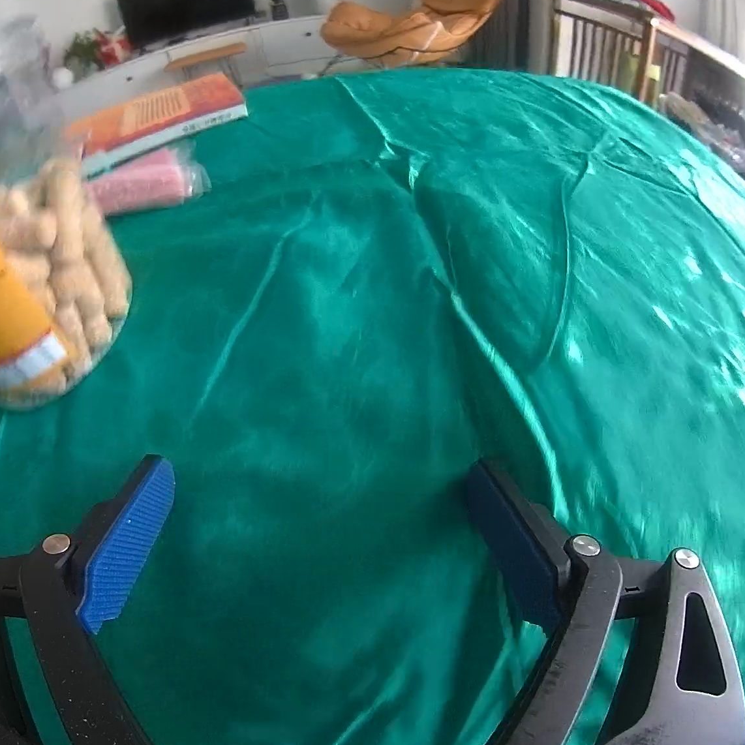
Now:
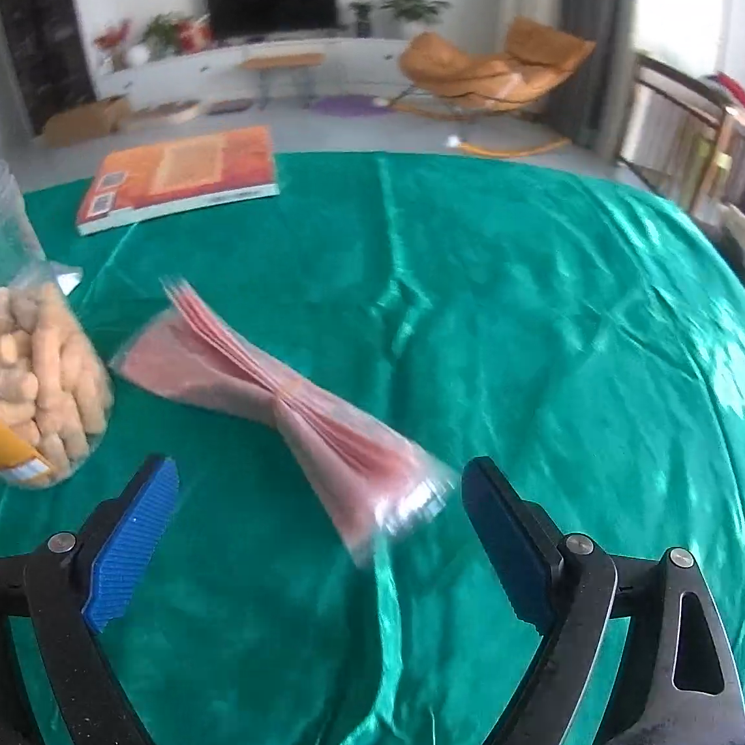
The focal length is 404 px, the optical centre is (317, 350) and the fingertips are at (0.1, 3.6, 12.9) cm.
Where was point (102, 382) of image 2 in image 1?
[120, 259]
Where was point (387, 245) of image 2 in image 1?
[372, 124]
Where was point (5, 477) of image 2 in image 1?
[8, 382]
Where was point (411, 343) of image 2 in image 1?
[423, 178]
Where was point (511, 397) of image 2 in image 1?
[535, 206]
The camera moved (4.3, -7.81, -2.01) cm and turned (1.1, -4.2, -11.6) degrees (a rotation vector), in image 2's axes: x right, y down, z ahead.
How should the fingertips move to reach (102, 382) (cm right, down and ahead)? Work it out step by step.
Same point in image 1: (120, 259)
Lens distortion: too large to triangulate
Estimated depth ~ 20.6 cm
Right of the camera ~ -12.2 cm
Down from the camera ~ 1.8 cm
From the fingertips = (right, down, depth) - fingertips = (-12.2, 1.8, 20.6) - (0.1, 3.6, 12.9) = (-12.3, -1.8, 7.7) cm
Would the fingertips close on that exact spot? no
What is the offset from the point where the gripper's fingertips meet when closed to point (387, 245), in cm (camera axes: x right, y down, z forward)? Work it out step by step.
Same point in image 1: (372, 124)
Lens distortion: too large to triangulate
Estimated depth ~ 30.4 cm
Right of the camera ~ 5.4 cm
Down from the camera ~ -8.2 cm
From the fingertips = (right, down, depth) - fingertips = (5.4, -8.2, 30.4) - (0.1, 3.6, 12.9) = (5.3, -11.8, 17.5) cm
Would the fingertips close on that exact spot? no
